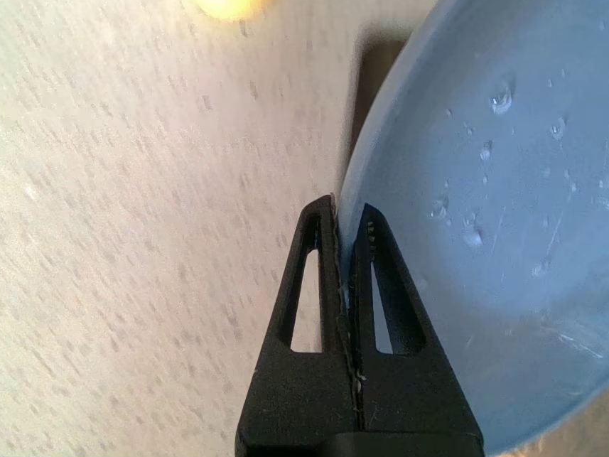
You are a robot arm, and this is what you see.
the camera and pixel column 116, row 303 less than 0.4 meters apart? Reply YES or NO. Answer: YES.
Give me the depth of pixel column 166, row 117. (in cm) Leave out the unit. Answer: 23.8
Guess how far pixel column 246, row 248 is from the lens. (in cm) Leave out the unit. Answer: 21.9
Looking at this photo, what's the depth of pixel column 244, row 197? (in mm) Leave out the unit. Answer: 224
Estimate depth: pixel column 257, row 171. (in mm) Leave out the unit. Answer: 226
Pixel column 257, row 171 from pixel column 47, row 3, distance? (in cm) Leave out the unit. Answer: 16.5
